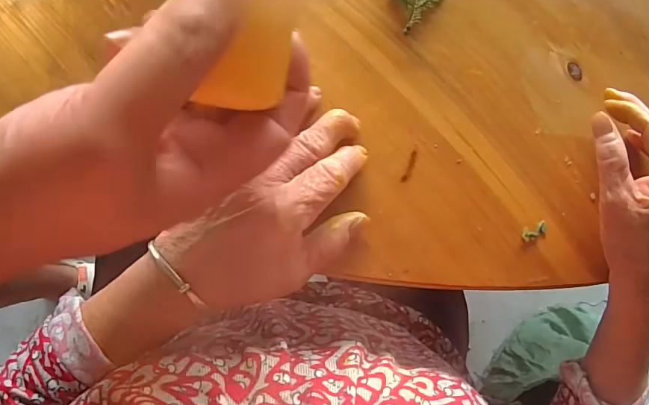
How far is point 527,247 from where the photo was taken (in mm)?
280

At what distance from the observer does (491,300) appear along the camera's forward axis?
1049mm

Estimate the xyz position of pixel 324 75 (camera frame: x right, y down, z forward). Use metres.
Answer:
(0.002, -0.084, 0.298)

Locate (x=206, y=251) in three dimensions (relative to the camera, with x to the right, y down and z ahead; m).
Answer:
(-0.063, 0.026, 0.241)

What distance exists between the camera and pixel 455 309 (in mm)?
506

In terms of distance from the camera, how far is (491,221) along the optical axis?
0.283 m

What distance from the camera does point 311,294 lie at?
497 millimetres

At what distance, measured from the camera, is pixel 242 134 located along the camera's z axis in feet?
0.629

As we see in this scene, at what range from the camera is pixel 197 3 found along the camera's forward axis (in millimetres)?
135

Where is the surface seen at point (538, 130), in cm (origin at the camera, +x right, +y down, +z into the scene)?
(14.8, -5.5, 29.3)

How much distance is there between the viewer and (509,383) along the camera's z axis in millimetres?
645

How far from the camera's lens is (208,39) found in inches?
5.48

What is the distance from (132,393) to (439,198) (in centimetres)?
21.4
